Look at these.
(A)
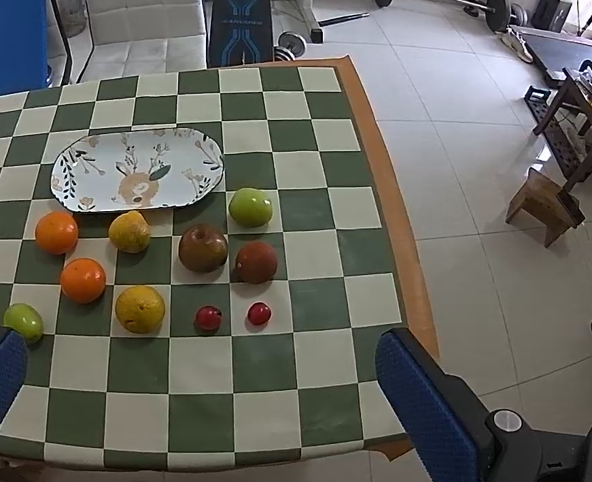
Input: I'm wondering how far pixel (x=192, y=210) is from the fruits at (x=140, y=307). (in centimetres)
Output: It comes to 18.7 centimetres.
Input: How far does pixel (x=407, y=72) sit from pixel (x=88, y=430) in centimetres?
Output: Approximately 203.1 centimetres.
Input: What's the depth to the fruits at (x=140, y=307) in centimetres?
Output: That's 45.6 centimetres.
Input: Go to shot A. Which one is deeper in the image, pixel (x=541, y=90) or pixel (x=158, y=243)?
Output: pixel (x=541, y=90)
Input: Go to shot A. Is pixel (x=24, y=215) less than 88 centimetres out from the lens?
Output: Yes.
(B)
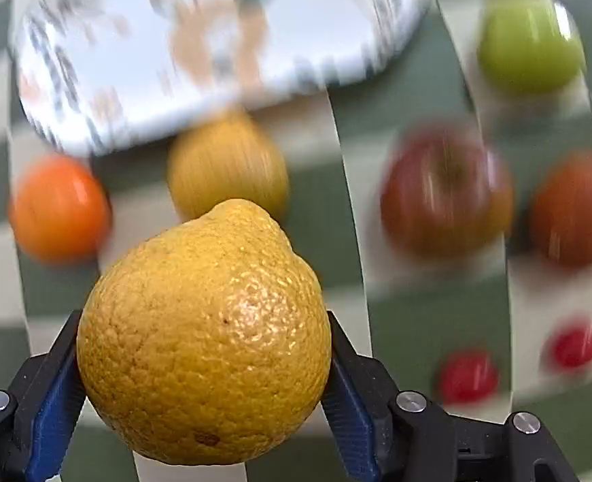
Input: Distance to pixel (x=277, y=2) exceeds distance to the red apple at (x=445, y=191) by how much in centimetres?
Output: Pixel (x=277, y=2) is farther by 4.3 centimetres.
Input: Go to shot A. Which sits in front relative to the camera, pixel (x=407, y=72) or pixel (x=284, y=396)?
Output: Closer: pixel (x=284, y=396)
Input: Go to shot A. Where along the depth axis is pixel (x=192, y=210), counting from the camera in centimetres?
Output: Estimated at 59.4 centimetres.
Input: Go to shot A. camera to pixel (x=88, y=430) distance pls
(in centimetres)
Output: 42.7 centimetres or so.
